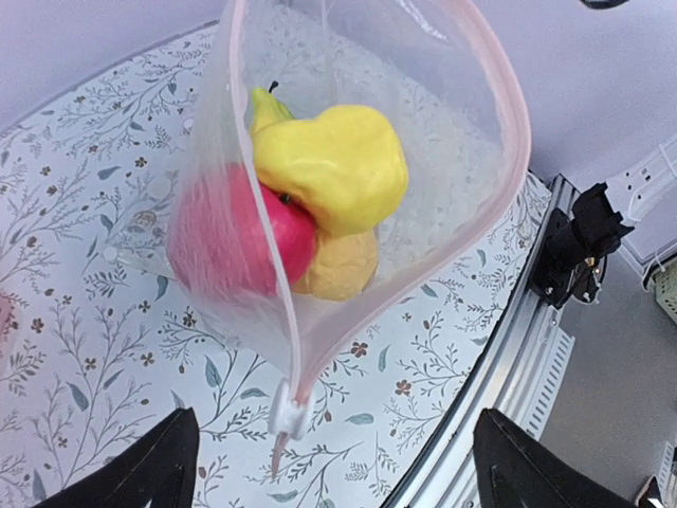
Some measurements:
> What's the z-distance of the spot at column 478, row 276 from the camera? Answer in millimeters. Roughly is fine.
449
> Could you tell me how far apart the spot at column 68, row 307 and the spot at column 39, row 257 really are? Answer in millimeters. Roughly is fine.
78
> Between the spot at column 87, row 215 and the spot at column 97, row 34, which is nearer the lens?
spot at column 87, row 215
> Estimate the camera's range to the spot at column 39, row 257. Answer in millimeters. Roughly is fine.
318
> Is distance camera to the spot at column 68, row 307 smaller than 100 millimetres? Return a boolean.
False
